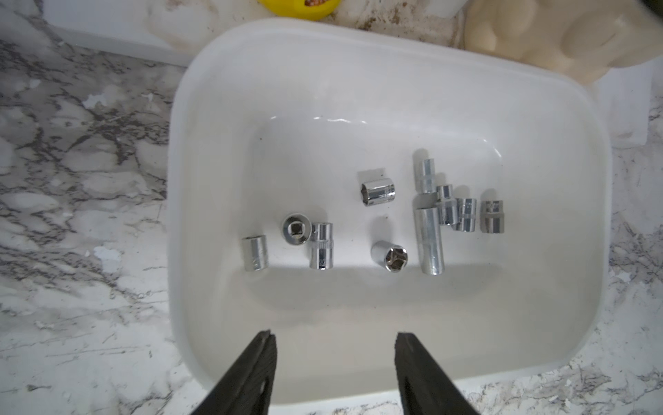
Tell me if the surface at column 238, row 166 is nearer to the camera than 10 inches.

Yes

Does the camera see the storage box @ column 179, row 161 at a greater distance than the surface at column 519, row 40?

No

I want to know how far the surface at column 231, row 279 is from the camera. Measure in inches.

It's about 6.3 inches away.

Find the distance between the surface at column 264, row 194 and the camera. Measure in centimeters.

16.1 centimeters or so.

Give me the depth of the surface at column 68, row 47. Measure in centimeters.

Looks like 13.7 centimeters.

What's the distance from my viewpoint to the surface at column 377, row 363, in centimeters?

Its depth is about 13.1 centimeters.

